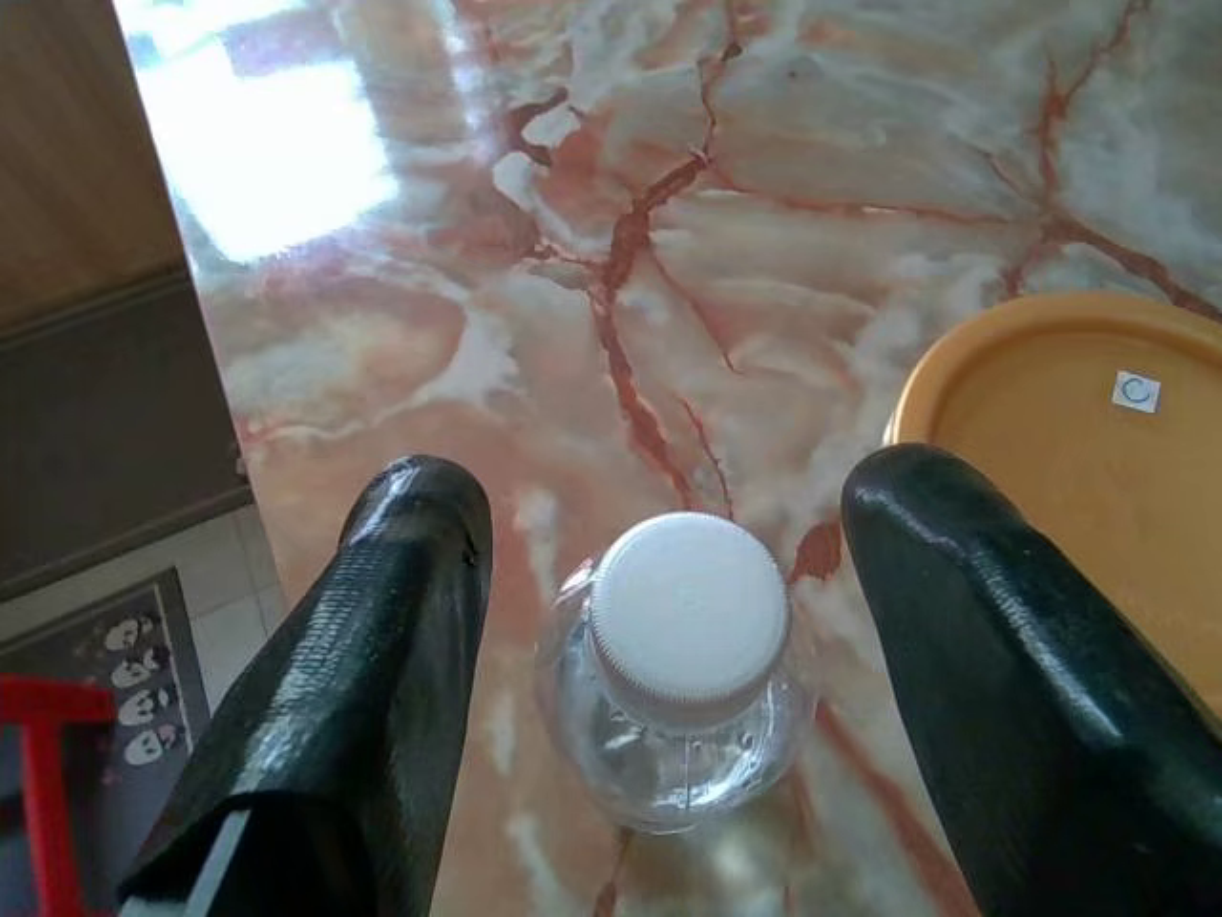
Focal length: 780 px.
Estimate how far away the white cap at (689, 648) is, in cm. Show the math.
Real span ≈ 3.0 cm
Edge pixels: (689, 512), (689, 723)
Span in pixels = 723 - 512 = 211 px
Depth = focal length * real span / span in pixels = 780 * 3.0 / 211 = 11.1 cm
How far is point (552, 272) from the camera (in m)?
0.33
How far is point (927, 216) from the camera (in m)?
0.34
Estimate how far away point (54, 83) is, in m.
1.00
